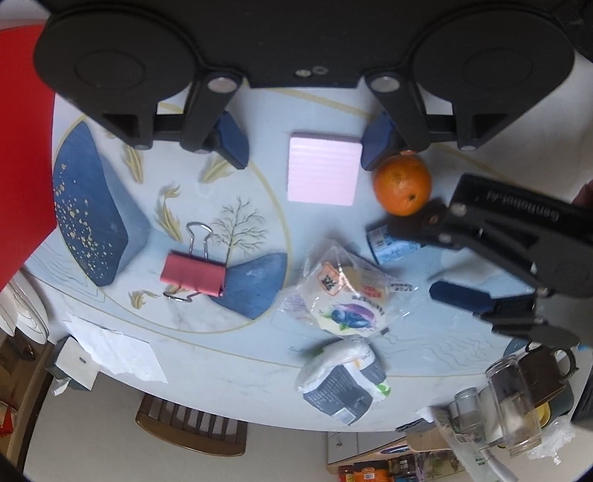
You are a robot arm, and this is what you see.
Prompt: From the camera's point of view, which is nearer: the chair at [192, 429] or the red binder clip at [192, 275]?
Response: The red binder clip.

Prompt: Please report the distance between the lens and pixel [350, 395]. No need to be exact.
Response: ~27 cm.

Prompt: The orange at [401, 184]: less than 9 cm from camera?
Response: No.

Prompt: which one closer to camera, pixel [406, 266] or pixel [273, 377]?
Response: Pixel [406, 266].

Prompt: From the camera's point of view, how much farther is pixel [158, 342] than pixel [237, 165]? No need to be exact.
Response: ~17 cm.

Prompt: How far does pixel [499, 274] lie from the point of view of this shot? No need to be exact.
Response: ~22 cm.

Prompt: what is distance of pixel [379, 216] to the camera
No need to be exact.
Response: ~19 cm.

